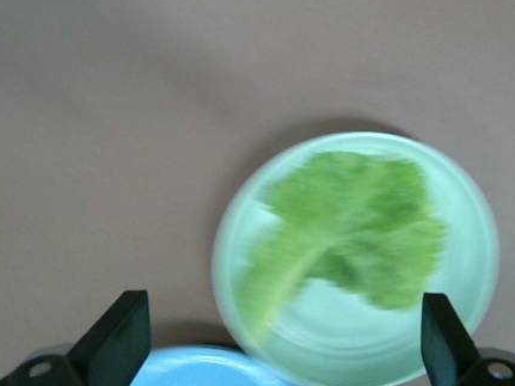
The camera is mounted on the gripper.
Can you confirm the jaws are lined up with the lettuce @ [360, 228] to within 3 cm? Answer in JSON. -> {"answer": false}
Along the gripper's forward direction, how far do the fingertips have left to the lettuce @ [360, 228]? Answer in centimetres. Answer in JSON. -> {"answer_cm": 16.7}
